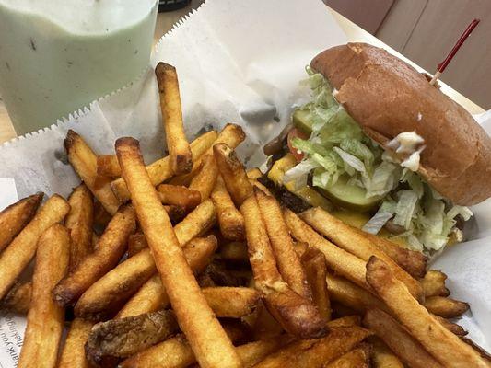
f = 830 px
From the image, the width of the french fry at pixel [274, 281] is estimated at 1.0 cm.
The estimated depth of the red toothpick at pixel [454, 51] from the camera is 44.7 cm.
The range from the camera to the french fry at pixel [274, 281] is 34.9 cm.
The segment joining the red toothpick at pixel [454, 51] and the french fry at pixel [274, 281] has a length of 18.1 cm.
